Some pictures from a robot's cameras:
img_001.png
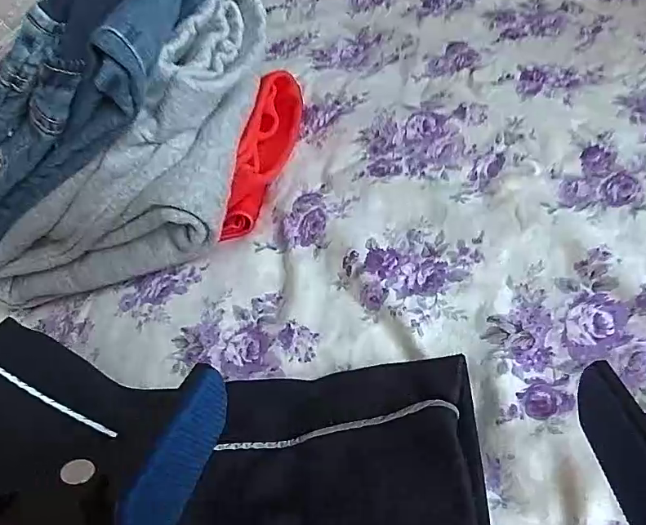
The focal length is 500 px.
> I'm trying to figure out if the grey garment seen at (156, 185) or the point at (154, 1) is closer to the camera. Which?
the point at (154, 1)
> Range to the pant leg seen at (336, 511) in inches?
about 6.3 inches
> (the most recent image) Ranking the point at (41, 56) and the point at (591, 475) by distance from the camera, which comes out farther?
the point at (41, 56)
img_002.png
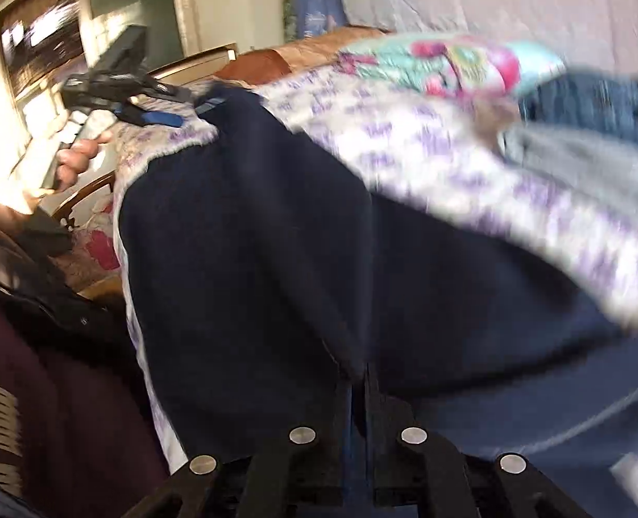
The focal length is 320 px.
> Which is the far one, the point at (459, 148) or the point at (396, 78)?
the point at (396, 78)
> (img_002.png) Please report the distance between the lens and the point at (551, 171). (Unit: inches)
about 10.2 inches
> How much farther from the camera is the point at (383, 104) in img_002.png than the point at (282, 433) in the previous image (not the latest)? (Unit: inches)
12.1 inches
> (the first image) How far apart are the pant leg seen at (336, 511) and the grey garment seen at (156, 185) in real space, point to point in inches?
about 7.0 inches
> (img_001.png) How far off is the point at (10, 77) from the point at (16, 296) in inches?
about 7.0 inches
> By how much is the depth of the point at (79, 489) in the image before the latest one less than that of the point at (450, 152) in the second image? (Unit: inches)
11.8 inches
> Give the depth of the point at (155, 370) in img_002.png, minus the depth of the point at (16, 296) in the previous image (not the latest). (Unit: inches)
-6.6 inches
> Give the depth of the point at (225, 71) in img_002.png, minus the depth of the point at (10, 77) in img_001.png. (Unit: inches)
25.3 inches
